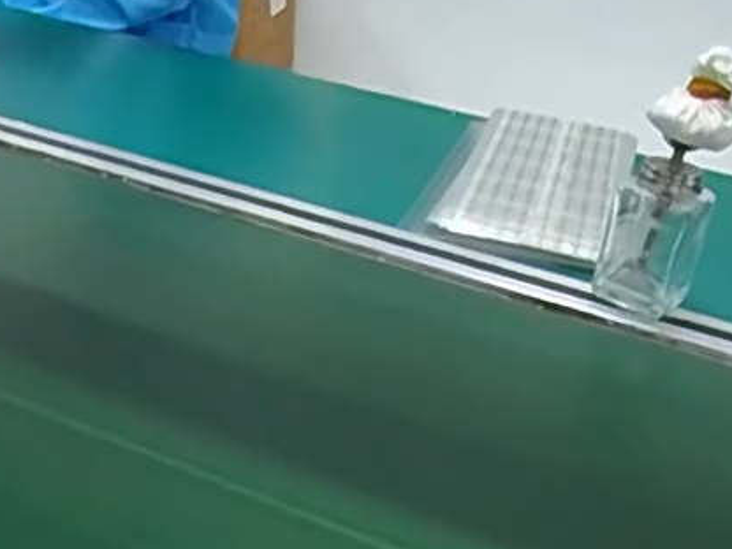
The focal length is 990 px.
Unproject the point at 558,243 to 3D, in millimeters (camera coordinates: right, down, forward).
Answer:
(141, -23, 728)

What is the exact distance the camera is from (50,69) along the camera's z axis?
4.514 feet

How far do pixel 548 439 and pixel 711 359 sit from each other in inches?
5.05

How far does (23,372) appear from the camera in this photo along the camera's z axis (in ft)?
1.921

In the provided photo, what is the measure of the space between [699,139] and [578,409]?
0.600 ft

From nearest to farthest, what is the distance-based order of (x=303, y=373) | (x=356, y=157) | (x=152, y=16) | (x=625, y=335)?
(x=303, y=373) → (x=625, y=335) → (x=152, y=16) → (x=356, y=157)

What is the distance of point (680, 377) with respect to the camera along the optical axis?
639 millimetres

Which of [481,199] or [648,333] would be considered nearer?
[648,333]

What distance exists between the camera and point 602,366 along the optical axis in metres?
0.651

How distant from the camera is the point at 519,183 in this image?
81.0cm

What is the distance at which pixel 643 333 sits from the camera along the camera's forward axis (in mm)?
663

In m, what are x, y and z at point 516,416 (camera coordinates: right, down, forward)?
(0.093, 0.088, 0.614)

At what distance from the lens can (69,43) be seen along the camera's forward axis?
1343 mm

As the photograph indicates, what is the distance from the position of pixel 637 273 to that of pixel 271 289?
249 millimetres

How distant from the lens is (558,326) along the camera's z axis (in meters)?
0.674

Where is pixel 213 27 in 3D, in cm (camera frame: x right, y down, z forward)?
(-22.4, -36.5, 144.7)

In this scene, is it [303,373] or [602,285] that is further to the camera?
[602,285]

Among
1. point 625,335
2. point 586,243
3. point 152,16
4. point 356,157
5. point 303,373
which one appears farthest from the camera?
point 356,157

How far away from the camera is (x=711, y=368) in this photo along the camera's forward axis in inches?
25.24

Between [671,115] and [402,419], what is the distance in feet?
0.825

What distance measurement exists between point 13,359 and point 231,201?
0.248 meters

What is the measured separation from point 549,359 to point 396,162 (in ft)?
2.711

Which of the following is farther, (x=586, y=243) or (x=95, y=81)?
(x=95, y=81)
